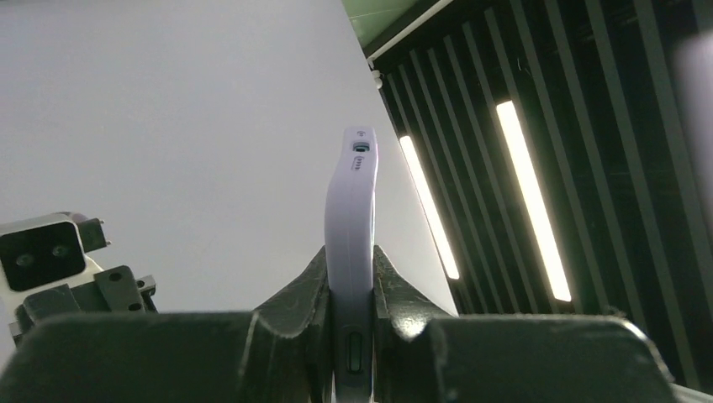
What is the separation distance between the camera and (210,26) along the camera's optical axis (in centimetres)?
75.6

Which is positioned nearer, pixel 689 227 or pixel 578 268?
pixel 689 227

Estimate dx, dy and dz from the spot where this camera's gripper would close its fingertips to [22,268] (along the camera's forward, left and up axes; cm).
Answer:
(8.4, 21.6, -2.2)

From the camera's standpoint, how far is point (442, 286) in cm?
100.2

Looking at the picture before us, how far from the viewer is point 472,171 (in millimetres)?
2397

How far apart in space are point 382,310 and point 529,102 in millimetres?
2099

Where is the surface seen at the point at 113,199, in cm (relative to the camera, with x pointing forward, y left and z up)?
(67.1, 45.8, 1.1)

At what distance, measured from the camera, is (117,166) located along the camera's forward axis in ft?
2.212

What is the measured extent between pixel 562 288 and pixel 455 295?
1.135 m

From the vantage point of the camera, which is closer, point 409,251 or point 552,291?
point 409,251

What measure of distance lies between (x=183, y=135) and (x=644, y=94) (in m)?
1.746

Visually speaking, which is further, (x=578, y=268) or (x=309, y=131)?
(x=578, y=268)

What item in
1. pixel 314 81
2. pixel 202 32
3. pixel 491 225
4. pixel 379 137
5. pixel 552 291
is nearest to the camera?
pixel 202 32

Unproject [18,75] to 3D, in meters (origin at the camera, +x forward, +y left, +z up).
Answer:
(0.614, 0.581, 0.222)

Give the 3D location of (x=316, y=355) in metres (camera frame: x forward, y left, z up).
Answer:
(0.067, 0.008, -0.028)

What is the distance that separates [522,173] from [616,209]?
48.5 cm

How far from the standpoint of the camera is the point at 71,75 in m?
0.647

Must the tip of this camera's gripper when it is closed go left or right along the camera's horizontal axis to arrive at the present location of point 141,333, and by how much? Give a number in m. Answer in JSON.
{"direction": "left", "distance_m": 0.018}

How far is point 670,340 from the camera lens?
1809 millimetres

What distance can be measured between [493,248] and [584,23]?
4.827ft

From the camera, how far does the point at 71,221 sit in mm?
249

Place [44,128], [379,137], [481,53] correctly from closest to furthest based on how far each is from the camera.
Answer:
[44,128], [379,137], [481,53]

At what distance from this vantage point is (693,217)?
4.884 feet

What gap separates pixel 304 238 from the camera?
831 mm

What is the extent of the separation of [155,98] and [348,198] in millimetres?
760

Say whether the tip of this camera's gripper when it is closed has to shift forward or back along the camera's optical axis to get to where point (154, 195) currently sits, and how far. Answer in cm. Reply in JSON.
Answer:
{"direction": "forward", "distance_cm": 55.2}

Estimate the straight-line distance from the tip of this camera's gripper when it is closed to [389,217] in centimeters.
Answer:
78.3
